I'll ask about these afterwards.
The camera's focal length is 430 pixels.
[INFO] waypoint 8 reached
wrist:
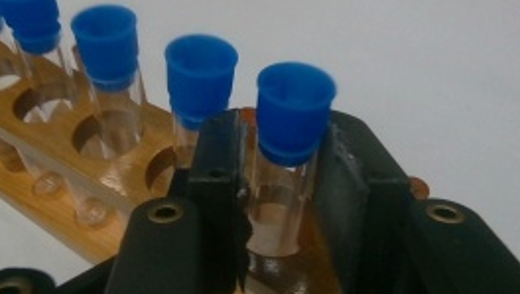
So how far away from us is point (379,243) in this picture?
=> roughly 0.076 metres
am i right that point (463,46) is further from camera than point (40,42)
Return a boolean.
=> true
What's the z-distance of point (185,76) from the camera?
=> roughly 0.079 metres
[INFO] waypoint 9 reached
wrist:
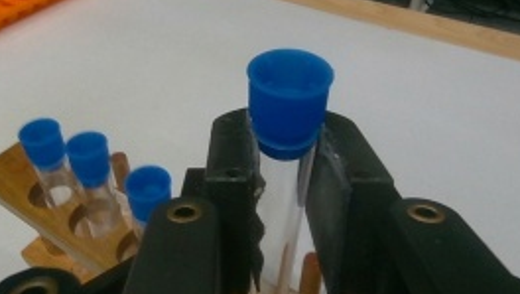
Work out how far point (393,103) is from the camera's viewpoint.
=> roughly 0.385 metres
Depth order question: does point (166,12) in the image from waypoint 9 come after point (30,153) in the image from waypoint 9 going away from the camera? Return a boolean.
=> true
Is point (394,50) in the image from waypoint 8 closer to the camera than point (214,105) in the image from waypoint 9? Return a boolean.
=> true
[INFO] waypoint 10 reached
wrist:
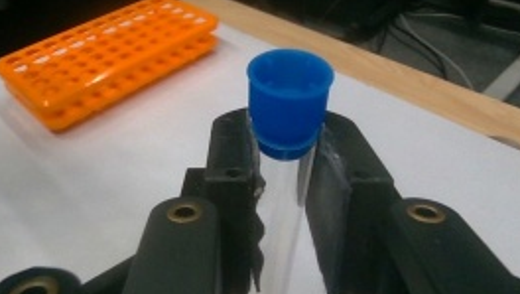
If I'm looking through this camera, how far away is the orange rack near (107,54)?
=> roughly 0.465 metres
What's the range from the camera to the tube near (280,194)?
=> roughly 0.088 metres
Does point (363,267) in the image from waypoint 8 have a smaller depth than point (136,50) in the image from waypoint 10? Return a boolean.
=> true
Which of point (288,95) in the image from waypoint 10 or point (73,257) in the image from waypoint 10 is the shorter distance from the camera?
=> point (288,95) in the image from waypoint 10
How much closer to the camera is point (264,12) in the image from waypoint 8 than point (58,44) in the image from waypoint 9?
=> 0.118 metres
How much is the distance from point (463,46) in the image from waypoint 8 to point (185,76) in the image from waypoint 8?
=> roughly 0.289 metres
